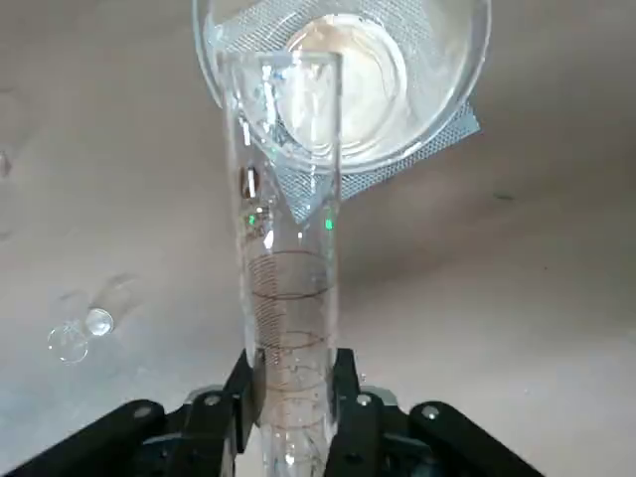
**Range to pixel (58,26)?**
34.8cm

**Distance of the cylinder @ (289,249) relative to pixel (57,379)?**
45.3cm

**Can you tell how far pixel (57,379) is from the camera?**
42.3cm

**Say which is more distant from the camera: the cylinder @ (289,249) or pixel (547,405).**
pixel (547,405)

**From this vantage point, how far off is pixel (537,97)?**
35.3cm

